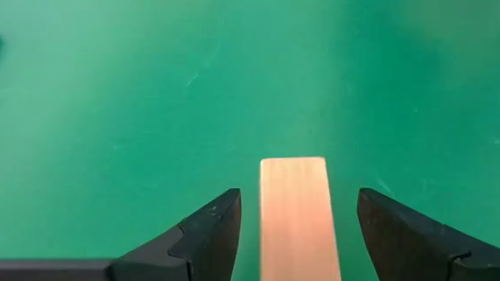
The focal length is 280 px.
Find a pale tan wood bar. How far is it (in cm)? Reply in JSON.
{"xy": [295, 232], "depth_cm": 9.8}
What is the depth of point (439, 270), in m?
0.062
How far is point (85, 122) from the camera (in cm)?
17.1
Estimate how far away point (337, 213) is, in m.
0.138
